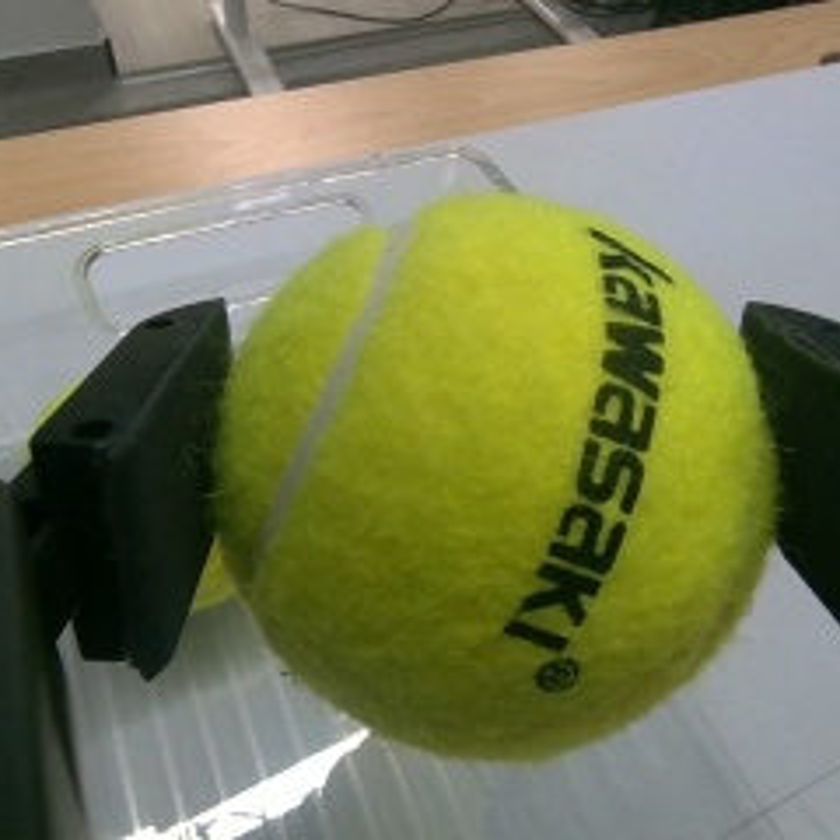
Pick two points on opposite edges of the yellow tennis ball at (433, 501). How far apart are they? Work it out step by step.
Physical span ≈ 6.5 cm
Endpoints: (240, 577), (755, 377)
Span in pixels = √((755 - 240)² + (577 - 377)²) = 552 px
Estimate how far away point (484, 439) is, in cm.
7.5
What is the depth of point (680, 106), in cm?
39.8
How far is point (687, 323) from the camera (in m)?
0.09
